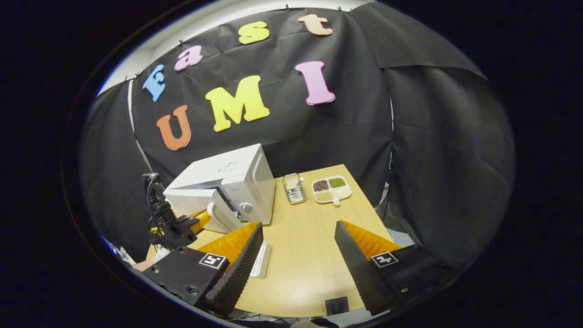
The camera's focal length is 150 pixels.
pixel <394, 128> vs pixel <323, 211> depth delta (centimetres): 21
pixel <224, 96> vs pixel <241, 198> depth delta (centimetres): 27
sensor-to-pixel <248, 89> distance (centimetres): 69
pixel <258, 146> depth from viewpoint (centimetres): 63
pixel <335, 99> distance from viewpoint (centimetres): 71
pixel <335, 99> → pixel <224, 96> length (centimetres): 66
